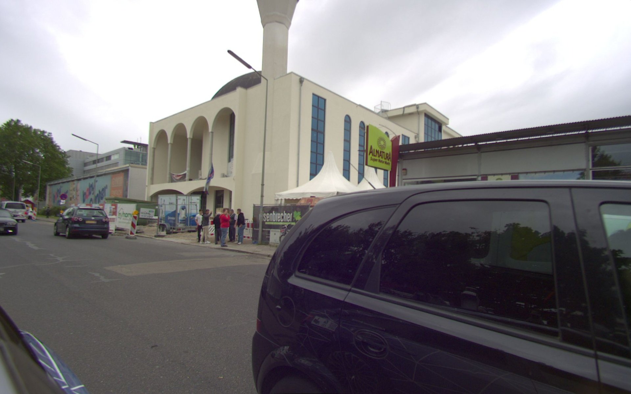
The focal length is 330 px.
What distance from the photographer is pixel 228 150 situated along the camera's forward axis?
31.8m

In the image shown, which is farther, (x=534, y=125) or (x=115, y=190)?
(x=115, y=190)

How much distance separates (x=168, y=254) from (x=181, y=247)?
3.57 meters

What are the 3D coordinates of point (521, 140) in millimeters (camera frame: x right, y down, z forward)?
(8671, -2234, 13477)

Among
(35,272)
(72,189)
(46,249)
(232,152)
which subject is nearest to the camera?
(35,272)

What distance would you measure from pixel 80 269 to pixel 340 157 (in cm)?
2284

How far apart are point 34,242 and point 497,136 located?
1989 cm

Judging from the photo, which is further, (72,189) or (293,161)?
(72,189)

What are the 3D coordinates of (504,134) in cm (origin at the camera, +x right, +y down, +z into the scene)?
(807, -249, 1362)

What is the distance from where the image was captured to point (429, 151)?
16097 millimetres

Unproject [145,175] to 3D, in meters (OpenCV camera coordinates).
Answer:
(-22.03, -2.64, 43.73)

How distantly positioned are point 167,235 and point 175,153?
22.4m

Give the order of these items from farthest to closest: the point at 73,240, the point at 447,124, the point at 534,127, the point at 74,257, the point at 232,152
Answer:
the point at 447,124, the point at 232,152, the point at 73,240, the point at 534,127, the point at 74,257

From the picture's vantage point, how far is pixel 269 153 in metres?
25.1

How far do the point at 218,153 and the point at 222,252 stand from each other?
21.1 m

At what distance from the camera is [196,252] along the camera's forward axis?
12240 millimetres

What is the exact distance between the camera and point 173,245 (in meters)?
15.6

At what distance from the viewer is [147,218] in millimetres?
33292

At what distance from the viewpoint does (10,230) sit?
17.1 metres

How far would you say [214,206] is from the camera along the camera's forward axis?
32402mm

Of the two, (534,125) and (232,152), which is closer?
(534,125)

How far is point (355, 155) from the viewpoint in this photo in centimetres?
3036

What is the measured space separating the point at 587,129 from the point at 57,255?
60.5 ft
